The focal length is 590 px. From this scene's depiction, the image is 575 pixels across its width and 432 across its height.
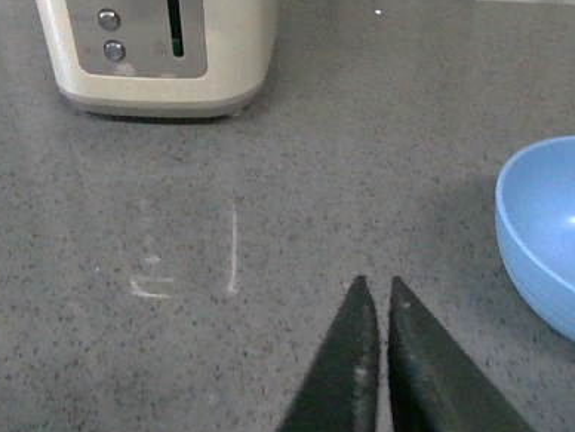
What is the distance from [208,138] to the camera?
0.412m

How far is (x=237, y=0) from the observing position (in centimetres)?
35.9

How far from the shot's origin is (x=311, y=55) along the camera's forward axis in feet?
1.707

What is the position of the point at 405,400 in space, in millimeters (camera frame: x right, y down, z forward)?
(16, 25, 83)

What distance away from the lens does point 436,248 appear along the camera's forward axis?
328 mm

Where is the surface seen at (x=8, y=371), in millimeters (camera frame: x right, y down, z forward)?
(-121, 67, 268)

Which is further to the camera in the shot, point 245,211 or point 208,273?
point 245,211

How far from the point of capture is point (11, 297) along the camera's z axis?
0.301 meters

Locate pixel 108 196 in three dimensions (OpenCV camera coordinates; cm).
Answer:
(-10.7, -1.2, 36.2)

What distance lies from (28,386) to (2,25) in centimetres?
42.6

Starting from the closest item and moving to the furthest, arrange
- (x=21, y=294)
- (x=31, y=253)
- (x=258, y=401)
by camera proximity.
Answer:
1. (x=258, y=401)
2. (x=21, y=294)
3. (x=31, y=253)

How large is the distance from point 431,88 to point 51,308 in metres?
0.330

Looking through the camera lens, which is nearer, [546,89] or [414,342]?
[414,342]

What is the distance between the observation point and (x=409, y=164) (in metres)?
0.391

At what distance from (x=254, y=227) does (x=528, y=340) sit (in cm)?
15.6

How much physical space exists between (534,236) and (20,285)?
27.0cm

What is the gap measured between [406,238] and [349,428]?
0.901 ft

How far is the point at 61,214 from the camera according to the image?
350mm

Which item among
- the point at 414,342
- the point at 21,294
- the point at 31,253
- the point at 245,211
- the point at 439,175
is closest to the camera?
the point at 414,342

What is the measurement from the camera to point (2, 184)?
37.1 centimetres

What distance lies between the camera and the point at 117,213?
35.1 cm

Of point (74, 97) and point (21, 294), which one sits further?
point (74, 97)

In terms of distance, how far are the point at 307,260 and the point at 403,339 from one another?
0.782 ft
